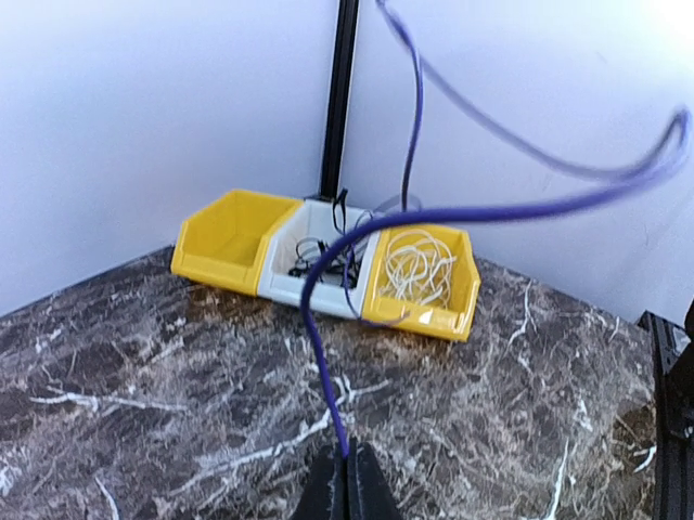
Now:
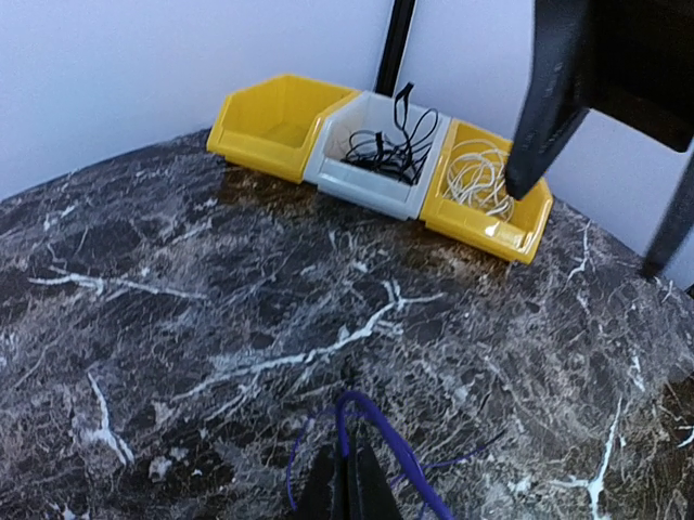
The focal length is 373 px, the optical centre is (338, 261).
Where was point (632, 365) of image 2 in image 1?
[578, 409]
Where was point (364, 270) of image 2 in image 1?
[318, 370]
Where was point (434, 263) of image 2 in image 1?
[379, 355]
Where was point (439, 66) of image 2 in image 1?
[377, 156]
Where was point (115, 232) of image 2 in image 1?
[101, 354]
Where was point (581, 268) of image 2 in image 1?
[522, 330]
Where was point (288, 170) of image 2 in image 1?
[244, 287]
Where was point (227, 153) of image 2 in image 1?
[189, 274]
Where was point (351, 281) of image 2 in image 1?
[307, 381]
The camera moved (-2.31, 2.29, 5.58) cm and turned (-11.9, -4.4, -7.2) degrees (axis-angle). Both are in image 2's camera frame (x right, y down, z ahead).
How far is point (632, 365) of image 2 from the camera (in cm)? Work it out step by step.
Same point in image 1: (578, 409)
Lens distortion: too large to triangulate
Estimated depth: about 27.9 cm
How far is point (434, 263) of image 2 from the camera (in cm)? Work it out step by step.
Same point in image 1: (379, 355)
Lens distortion: small
With the camera's turn undone = (379, 355) rotated by (11.9, 4.4, 7.2) degrees = (399, 282)
Shift in x = 399 - 434 = -35 px
Pixels from centre = 399 - 338 = 61 px
Depth = (focal length * move right - pixels from centre * move ahead) / shift = (373 * (-2.31) - 61 * 5.58) / (-35) = (-861.63 - 340.38) / (-35) = -1202.01 / (-35) = 34.3 cm
